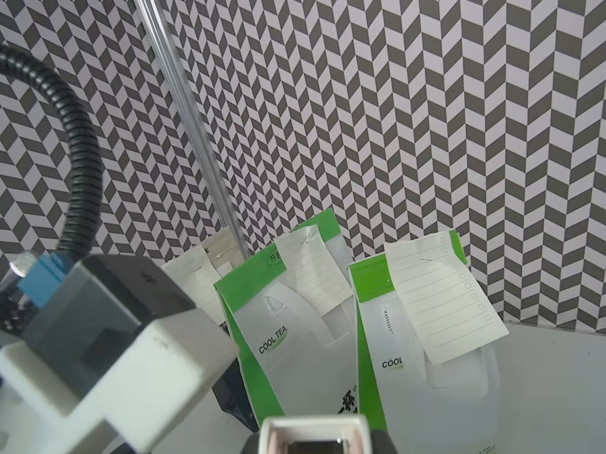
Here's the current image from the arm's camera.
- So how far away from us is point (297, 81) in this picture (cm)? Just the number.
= 58.2
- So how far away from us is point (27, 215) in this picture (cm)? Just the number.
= 51.7
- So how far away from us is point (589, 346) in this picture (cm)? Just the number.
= 48.1
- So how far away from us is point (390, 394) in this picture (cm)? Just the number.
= 29.4
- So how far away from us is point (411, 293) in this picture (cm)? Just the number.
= 29.4
